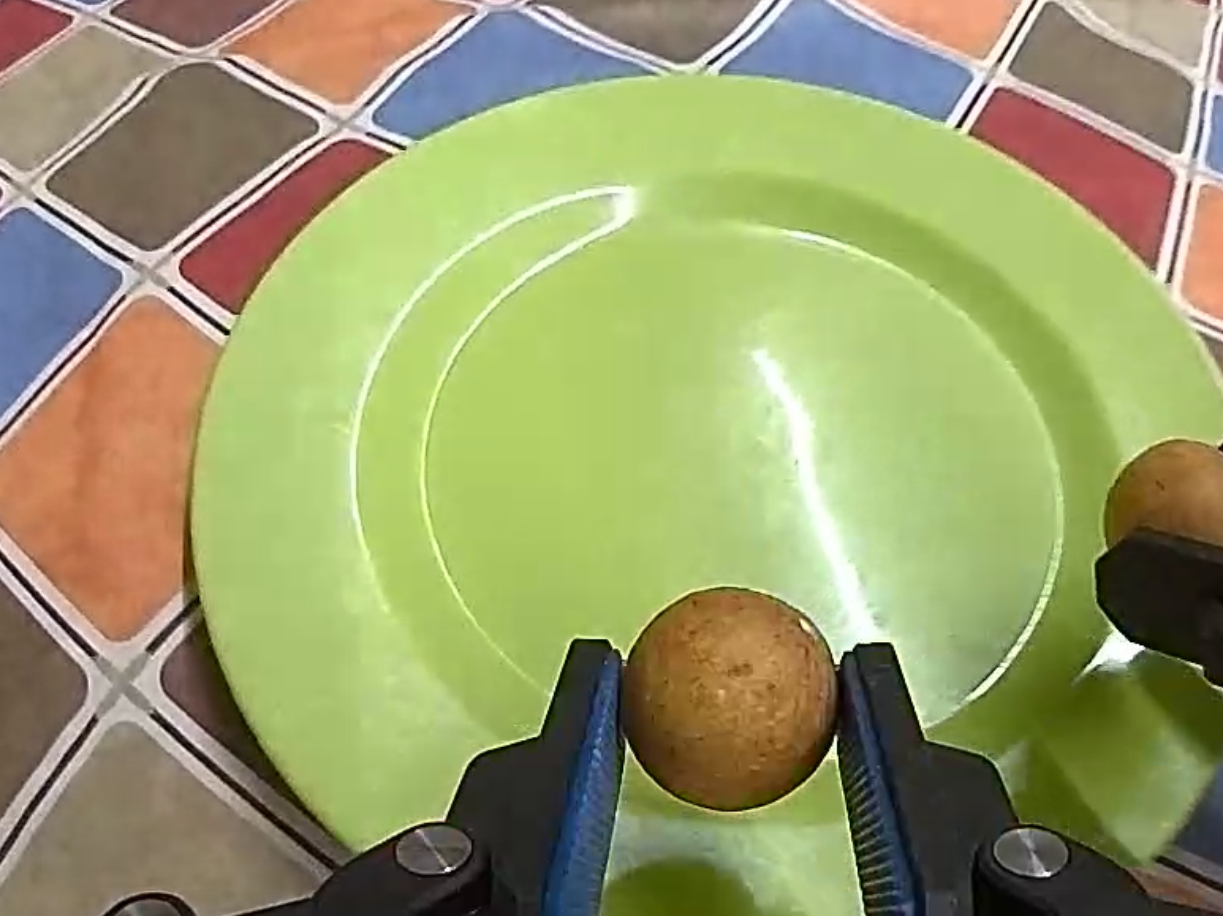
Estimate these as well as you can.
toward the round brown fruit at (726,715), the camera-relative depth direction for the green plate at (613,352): closer
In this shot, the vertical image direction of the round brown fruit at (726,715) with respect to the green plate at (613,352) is down.
